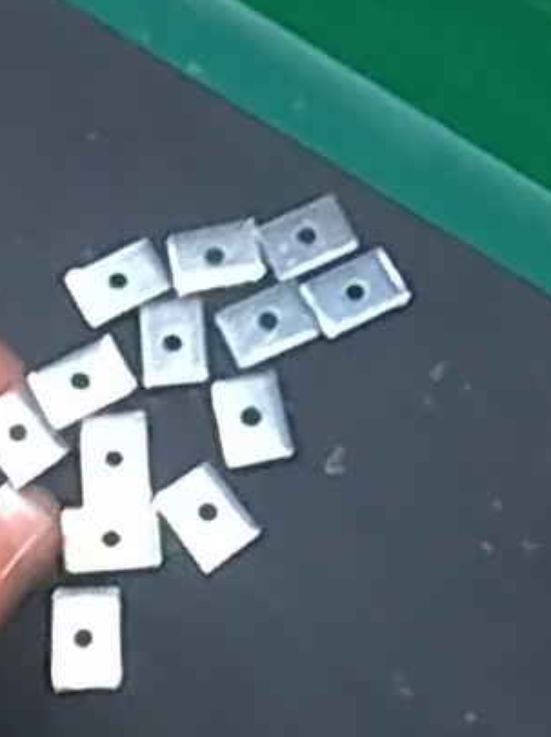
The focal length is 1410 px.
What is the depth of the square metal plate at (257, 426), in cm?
42.7
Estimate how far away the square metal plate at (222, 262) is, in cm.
44.3
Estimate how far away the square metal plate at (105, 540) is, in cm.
41.4
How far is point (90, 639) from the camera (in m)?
0.402
